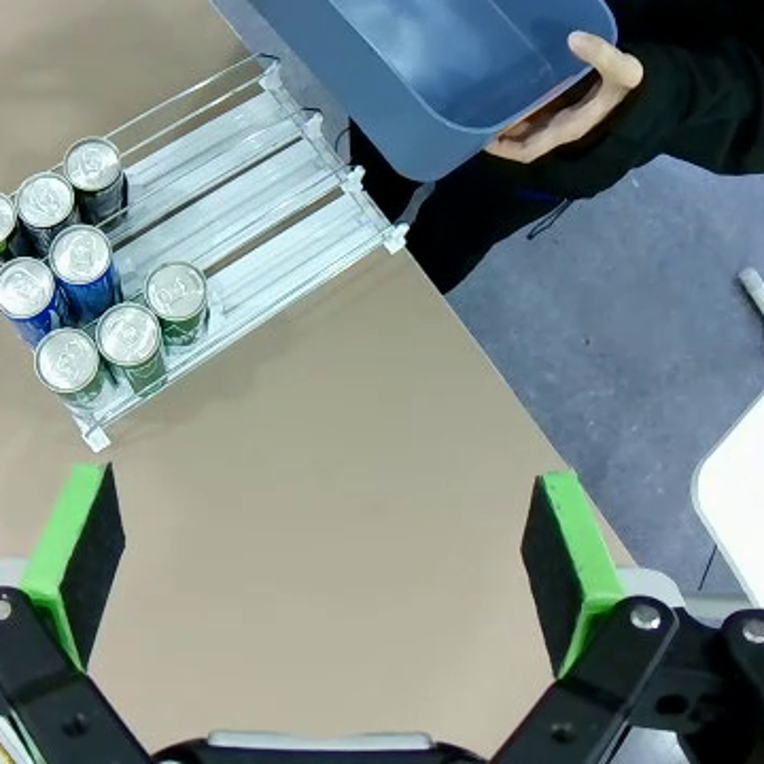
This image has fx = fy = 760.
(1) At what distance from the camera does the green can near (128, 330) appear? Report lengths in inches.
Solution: 23.4 inches
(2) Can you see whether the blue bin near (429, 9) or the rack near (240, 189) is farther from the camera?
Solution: the rack
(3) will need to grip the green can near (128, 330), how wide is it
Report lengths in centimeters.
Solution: 4.7 centimeters
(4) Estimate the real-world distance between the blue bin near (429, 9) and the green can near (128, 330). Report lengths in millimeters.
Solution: 361 millimeters
